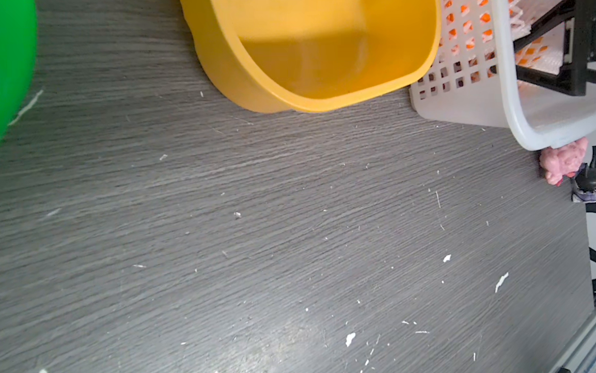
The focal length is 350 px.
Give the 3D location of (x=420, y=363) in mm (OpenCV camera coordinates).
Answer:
(114, 154, 307)

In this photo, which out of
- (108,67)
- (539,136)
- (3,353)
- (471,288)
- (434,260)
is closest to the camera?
(3,353)

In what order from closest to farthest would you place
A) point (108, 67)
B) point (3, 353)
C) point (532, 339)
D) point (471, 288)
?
point (3, 353)
point (108, 67)
point (471, 288)
point (532, 339)

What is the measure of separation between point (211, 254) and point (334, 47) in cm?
16.5

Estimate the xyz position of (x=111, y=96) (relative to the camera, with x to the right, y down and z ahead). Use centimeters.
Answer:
(-9.5, -4.3, 18.6)

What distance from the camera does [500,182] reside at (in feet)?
1.30

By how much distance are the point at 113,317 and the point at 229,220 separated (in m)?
0.08

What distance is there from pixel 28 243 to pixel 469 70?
27.2cm

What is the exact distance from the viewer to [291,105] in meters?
0.17

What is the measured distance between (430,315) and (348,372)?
0.10 metres

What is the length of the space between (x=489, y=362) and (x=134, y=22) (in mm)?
441

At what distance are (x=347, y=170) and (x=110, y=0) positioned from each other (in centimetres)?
17.6

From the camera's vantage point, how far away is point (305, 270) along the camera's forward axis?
0.799ft

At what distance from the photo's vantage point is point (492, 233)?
1.256 ft

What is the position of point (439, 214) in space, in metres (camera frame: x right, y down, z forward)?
(0.139, 0.026, 0.330)

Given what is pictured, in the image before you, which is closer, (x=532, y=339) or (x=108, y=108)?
(x=108, y=108)

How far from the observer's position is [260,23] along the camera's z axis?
231 millimetres

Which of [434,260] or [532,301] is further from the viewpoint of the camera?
[532,301]

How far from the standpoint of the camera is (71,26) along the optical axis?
17.8 cm

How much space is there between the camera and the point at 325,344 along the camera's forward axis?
0.819ft

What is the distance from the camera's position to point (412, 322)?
30.3cm

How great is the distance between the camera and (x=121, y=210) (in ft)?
0.60
